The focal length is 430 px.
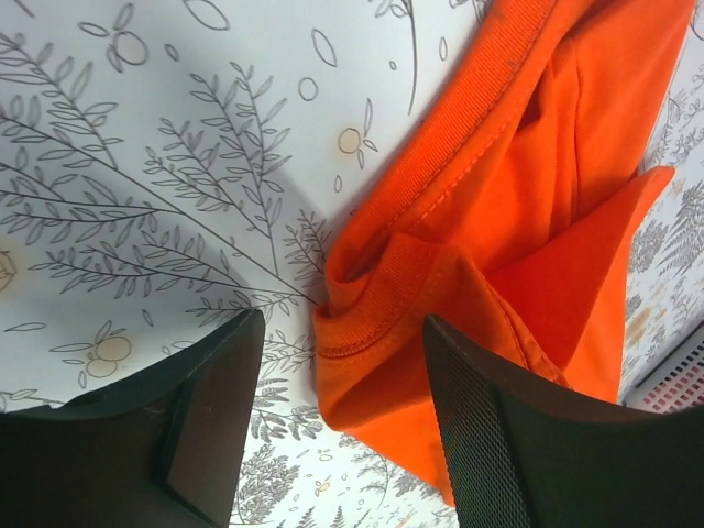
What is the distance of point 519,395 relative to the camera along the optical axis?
0.249 ft

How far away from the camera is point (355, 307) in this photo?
0.148 metres

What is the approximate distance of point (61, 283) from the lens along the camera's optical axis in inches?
4.43

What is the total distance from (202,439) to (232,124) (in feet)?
0.255

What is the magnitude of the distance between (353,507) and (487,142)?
0.259m

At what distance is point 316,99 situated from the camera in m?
0.123

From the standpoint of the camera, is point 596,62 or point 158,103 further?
point 596,62

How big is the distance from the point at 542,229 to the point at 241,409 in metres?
0.158

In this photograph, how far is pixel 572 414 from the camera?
0.206ft

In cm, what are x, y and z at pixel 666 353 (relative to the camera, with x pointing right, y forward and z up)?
(44.6, 58.9, -11.8)

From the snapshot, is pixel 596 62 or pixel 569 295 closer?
pixel 596 62

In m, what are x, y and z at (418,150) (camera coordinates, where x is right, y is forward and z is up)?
(0.026, 0.148, 0.040)

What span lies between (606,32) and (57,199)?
17.6 cm

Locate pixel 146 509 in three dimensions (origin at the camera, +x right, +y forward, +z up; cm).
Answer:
(-3.2, 6.9, -3.9)

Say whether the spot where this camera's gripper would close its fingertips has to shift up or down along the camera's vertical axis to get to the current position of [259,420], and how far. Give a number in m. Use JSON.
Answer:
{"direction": "down", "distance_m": 0.049}

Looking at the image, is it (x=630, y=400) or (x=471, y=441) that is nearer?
(x=471, y=441)

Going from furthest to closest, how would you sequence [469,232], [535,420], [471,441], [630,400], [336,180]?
[630,400]
[469,232]
[336,180]
[471,441]
[535,420]

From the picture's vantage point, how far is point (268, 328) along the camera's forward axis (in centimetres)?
16.1

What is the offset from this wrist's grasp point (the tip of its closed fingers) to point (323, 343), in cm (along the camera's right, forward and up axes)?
(-0.6, 0.9, -1.0)

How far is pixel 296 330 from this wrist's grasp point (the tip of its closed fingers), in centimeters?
2.7

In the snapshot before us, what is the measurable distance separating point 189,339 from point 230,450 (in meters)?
0.047

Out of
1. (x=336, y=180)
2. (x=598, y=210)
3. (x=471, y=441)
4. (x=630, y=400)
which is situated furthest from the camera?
(x=630, y=400)

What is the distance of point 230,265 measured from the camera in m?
0.138

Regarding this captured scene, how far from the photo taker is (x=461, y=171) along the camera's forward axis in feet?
0.514

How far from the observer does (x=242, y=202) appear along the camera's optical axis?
128 millimetres

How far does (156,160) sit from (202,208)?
19 millimetres

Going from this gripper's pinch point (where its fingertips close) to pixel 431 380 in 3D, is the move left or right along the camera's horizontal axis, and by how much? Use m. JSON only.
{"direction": "right", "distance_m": 0.028}
